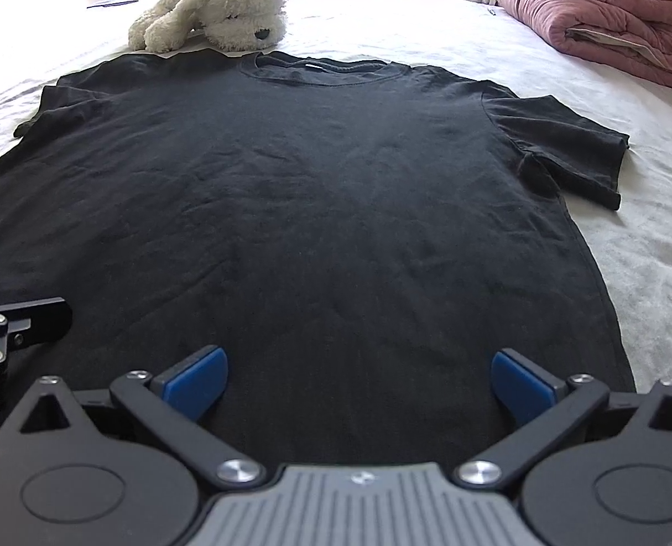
Between the spot at pixel (245,225) and the spot at pixel (379,290), the nearer to the camera turns out to be the spot at pixel (379,290).
Along the camera's viewing axis, the spot at pixel (69,143) is 27 cm out.
The spot at pixel (313,146) appears at a camera distance of 26 cm.
In this image, the depth of the spot at pixel (262,436) is roughly 12 cm.
Between the spot at pixel (398,82) and the spot at pixel (606,306), the one more in the foreground is the spot at pixel (606,306).
The Euclidean distance from the spot at pixel (313,146) to the spot at pixel (606,306) measures 20 cm.
